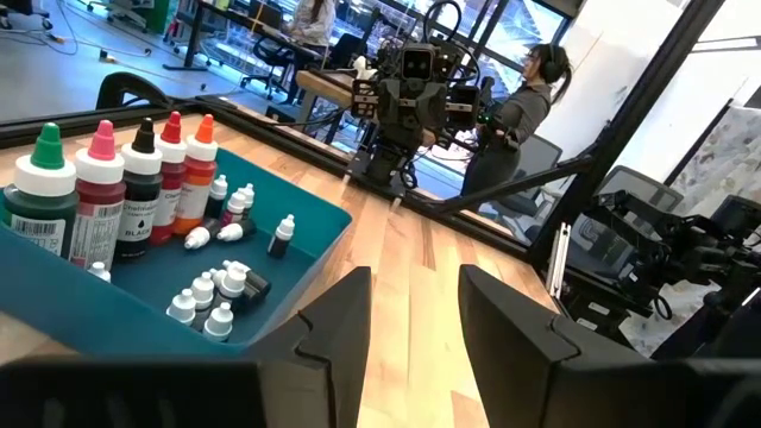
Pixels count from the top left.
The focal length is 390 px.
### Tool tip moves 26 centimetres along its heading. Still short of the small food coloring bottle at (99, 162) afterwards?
no

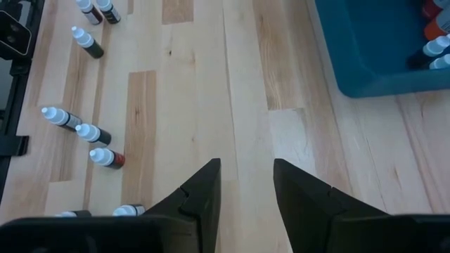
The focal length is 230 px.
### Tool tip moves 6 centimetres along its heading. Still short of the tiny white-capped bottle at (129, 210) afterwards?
yes

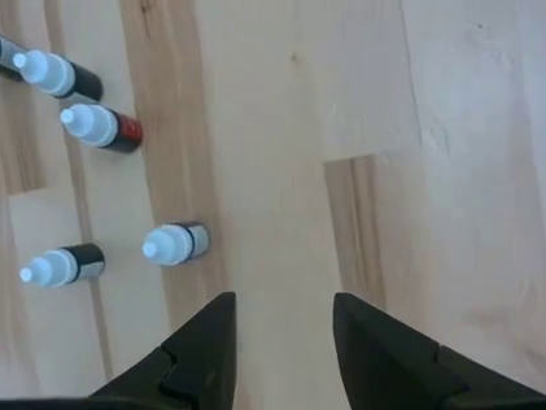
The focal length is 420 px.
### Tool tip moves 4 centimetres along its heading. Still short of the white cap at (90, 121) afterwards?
yes

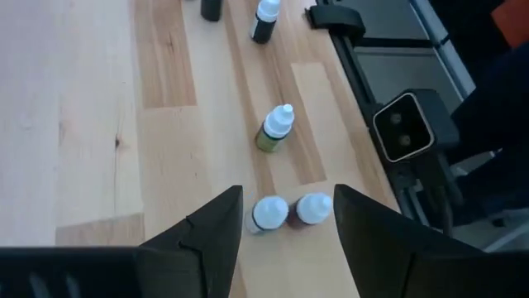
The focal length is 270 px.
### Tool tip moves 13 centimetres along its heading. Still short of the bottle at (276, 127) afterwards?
no

